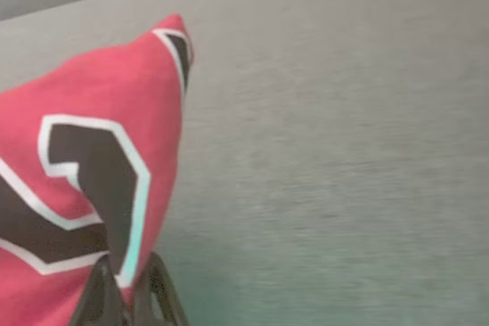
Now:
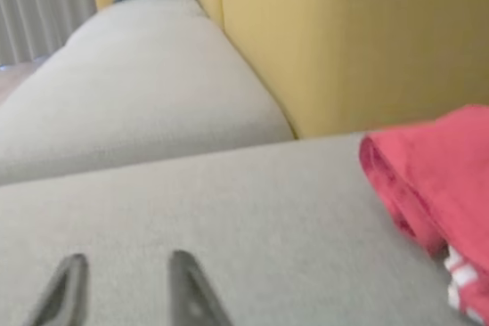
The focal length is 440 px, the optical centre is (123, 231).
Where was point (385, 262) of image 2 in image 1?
[410, 210]
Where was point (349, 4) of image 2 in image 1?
out of view
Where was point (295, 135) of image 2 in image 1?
out of view
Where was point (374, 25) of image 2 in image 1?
out of view
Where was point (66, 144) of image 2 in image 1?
out of view
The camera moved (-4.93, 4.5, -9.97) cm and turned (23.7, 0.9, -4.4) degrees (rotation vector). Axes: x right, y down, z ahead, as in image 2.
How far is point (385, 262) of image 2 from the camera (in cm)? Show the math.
Match in image 1: (410, 210)
Lens distortion: small
With the camera's turn undone = (410, 210) rotated by (-23.7, -0.9, 4.4) degrees = (416, 423)
Shift in y = 423 − 262 = 161 px
Pixels from centre = 423 − 231 = 192 px
Depth = (focal length × move down − pixels from centre × move ahead) / shift = (440 × 4.5 − 192 × (-9.97)) / 161 = (1980 − (-1914.24)) / 161 = 3894.24 / 161 = 24.2 cm
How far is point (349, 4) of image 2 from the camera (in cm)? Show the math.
Match in image 1: out of view, so can't triangulate
Estimated depth ≈ 47.2 cm
